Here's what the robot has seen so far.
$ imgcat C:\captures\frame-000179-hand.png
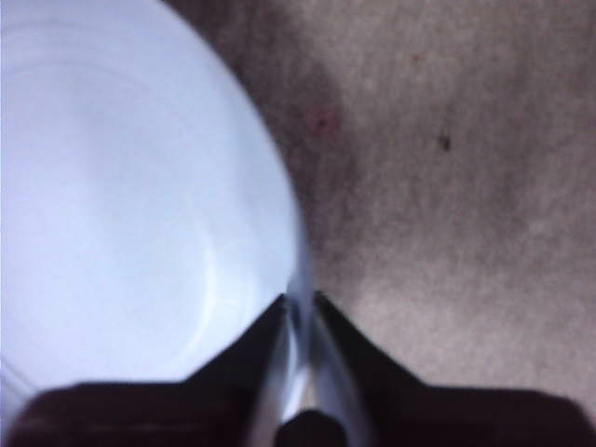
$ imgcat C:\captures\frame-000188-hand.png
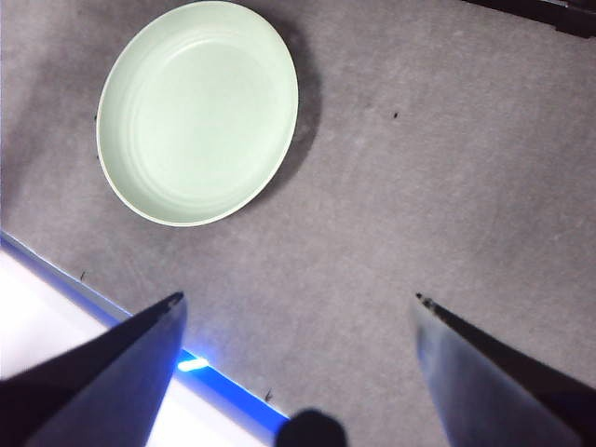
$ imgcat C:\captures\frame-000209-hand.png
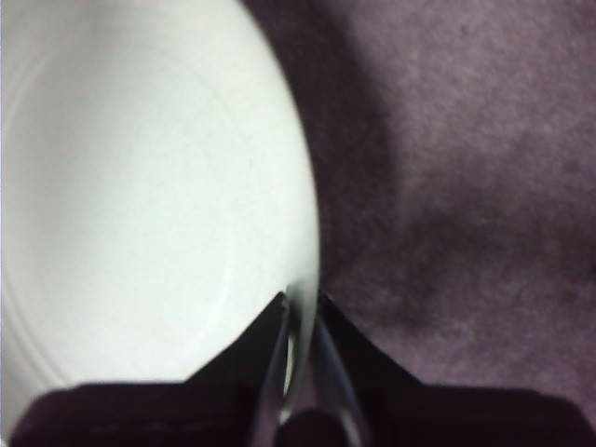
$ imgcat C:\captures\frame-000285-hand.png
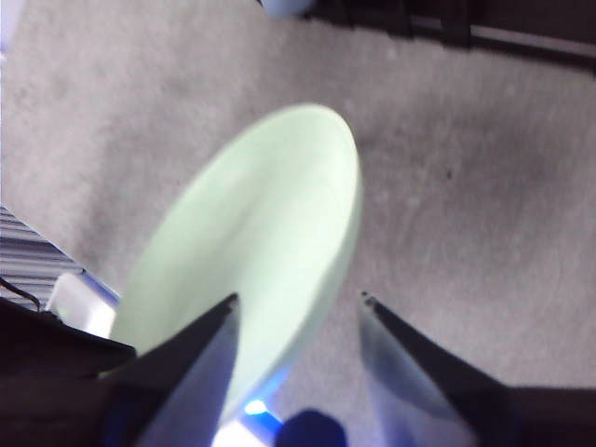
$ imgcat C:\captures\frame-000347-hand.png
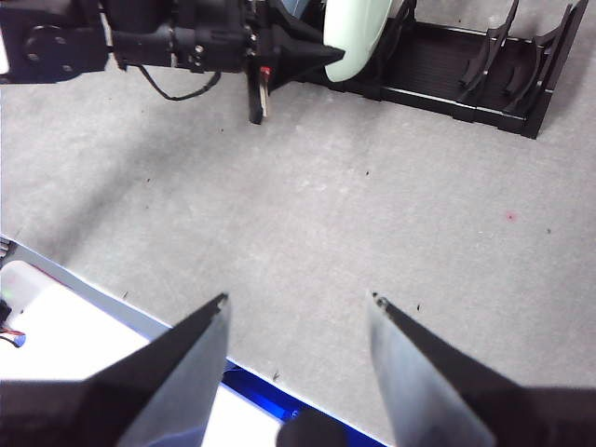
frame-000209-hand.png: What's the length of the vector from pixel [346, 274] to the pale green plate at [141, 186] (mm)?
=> Approx. 78 mm
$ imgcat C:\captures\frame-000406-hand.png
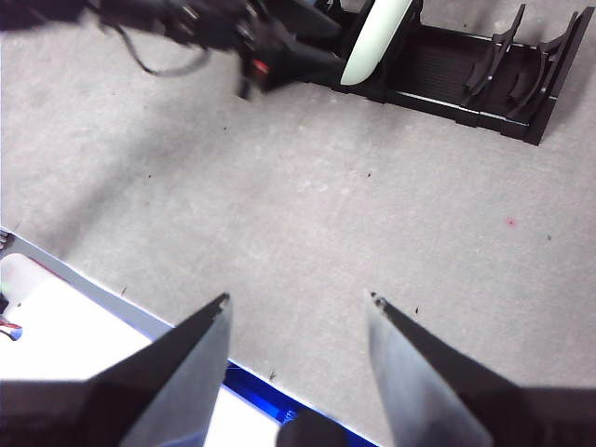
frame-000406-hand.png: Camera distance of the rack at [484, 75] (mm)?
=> Approx. 480 mm
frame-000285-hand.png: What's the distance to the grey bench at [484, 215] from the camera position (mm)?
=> Approx. 320 mm
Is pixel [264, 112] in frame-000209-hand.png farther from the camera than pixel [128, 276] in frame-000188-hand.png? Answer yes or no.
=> No
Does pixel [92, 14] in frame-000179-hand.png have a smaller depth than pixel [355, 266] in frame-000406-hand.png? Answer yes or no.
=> Yes
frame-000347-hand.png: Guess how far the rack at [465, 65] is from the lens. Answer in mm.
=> Approx. 501 mm
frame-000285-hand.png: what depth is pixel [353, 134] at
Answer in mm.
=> Approx. 382 mm
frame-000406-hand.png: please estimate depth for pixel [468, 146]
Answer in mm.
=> Approx. 476 mm
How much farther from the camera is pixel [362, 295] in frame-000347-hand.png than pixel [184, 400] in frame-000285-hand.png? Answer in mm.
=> 361 mm
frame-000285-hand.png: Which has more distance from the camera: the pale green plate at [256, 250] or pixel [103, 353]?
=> The pale green plate at [256, 250]
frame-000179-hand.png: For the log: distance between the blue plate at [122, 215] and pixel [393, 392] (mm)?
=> Approx. 130 mm
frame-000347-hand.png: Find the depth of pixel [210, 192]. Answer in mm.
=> Approx. 542 mm
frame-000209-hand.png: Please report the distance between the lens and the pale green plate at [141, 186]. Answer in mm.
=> Approx. 148 mm
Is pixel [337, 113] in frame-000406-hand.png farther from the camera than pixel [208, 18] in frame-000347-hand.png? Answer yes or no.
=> Yes
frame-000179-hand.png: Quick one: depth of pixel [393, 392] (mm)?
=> Approx. 62 mm
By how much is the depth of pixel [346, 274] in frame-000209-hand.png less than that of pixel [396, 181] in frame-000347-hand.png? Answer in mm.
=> 349 mm
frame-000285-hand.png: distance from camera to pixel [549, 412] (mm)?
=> Approx. 55 mm
